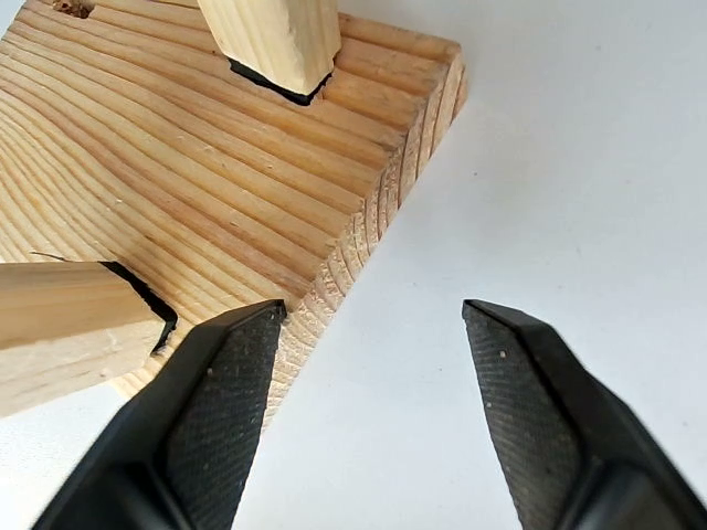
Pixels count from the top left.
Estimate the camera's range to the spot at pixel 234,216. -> 12.0 cm
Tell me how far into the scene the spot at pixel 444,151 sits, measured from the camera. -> 14.0 cm
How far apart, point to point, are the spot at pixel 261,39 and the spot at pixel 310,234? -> 6.2 cm
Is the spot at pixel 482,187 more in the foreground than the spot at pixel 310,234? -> No
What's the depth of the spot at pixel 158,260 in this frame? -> 12.9 cm
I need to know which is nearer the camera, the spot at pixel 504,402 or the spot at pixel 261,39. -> The spot at pixel 504,402
